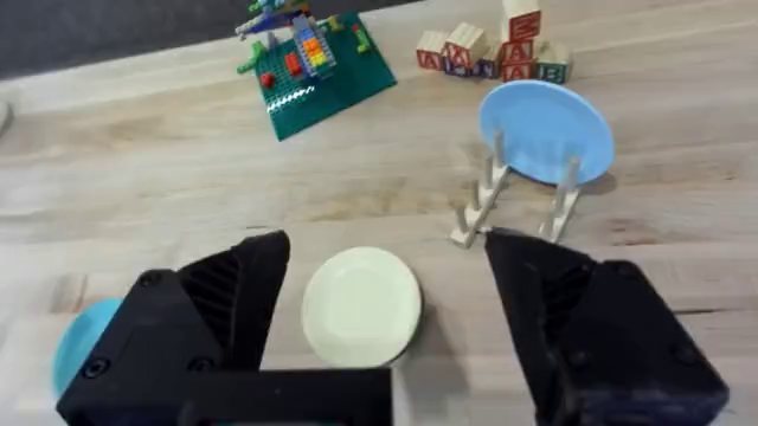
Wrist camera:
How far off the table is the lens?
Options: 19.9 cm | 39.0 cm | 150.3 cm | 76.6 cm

39.0 cm

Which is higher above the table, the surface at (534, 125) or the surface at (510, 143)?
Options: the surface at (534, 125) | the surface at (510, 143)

the surface at (534, 125)

